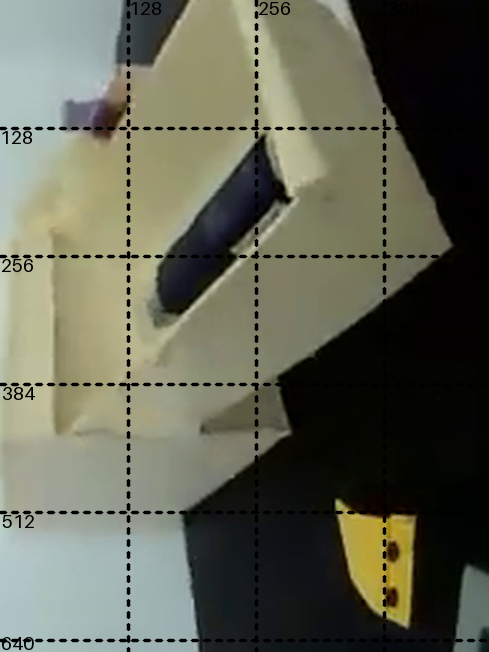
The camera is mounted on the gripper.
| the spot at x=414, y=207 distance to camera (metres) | 0.154 |
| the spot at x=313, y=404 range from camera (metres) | 0.266 |
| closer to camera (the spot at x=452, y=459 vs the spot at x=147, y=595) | spot at x=452, y=459 |
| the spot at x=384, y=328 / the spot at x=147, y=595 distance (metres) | 0.305 |
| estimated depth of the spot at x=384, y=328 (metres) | 0.217 |
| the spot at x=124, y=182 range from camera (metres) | 0.255 |
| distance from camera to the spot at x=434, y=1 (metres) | 0.167 |
